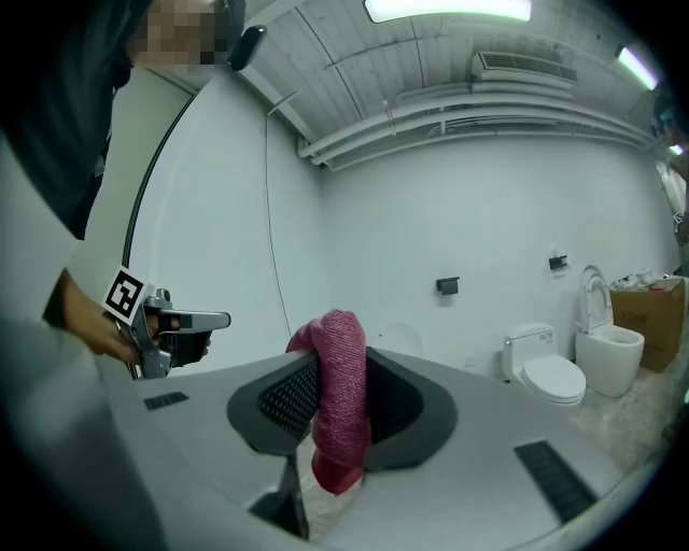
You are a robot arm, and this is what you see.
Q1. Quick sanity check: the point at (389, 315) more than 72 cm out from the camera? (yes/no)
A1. yes

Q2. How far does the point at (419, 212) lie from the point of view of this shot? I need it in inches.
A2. 54.4 in

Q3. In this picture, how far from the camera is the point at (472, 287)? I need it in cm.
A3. 115.6 cm

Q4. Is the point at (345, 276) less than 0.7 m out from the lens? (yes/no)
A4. no

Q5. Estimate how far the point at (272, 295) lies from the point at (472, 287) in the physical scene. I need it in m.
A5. 1.533 m

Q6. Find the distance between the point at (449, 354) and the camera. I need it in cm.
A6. 117.6 cm

